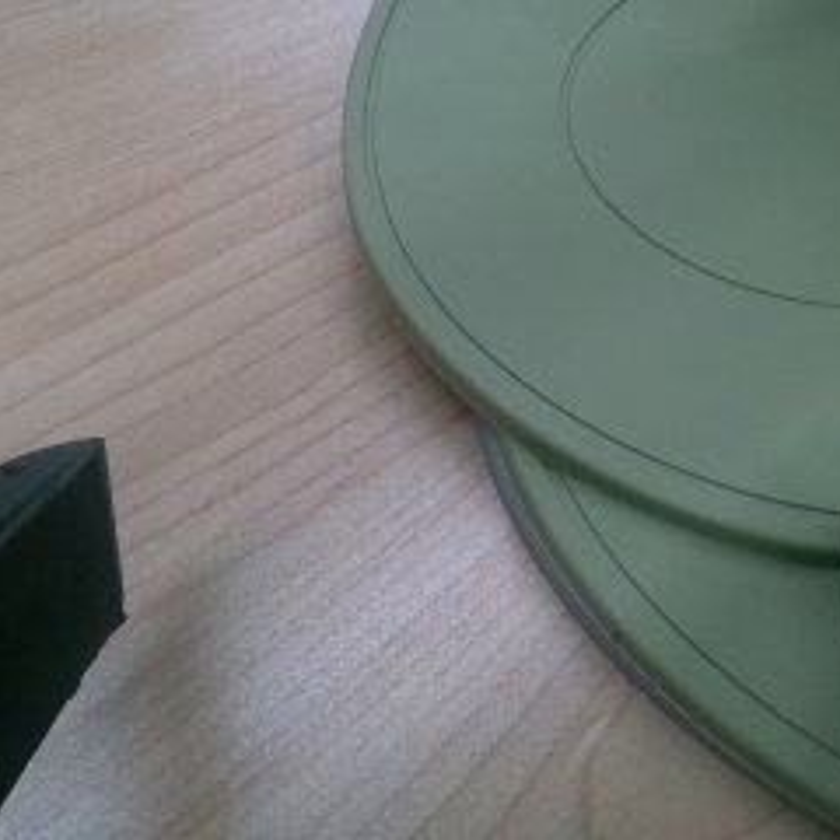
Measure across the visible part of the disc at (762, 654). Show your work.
Physical size ≈ 2.5 cm
Edges: (700, 729), (836, 569)
Apparent size = √((836 − 700)² + (729 − 569)²) = 210 px
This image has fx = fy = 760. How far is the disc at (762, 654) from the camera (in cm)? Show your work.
Depth = focal length × physical size / apparent size = 760 × 2.5 / 210 = 9.0 cm
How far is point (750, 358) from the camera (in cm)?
10.0
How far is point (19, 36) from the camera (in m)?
0.179
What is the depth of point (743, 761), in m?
0.089
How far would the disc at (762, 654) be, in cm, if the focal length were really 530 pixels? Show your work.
Depth = focal length × physical size / apparent size = 530 × 2.5 / 210 = 6.3 cm
